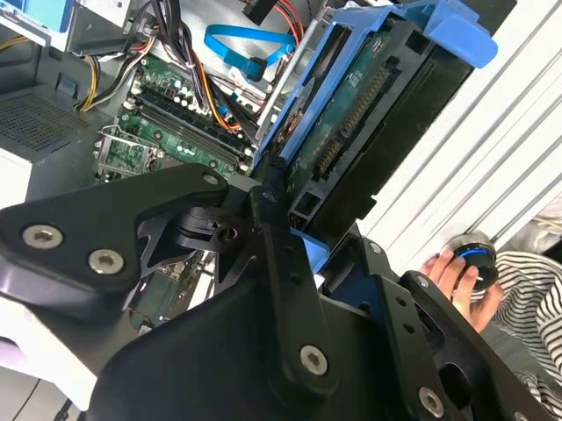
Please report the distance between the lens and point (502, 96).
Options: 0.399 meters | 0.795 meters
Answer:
0.399 meters
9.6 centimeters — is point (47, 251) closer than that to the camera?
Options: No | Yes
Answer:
Yes
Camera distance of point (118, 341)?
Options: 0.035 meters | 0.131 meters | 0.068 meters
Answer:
0.068 meters
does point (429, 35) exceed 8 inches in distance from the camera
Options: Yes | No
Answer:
No
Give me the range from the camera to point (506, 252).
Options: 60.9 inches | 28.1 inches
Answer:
28.1 inches
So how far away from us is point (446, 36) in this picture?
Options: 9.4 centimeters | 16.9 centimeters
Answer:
9.4 centimeters
